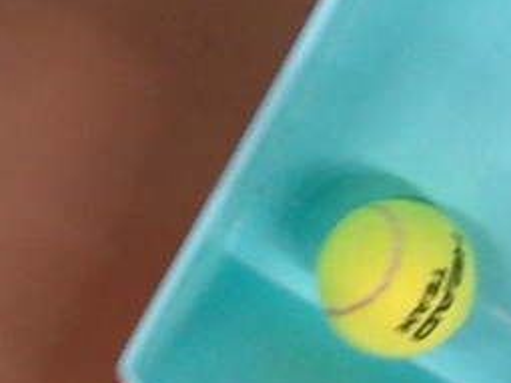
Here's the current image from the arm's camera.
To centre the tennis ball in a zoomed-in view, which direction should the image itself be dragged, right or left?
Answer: left
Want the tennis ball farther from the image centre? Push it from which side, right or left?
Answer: left
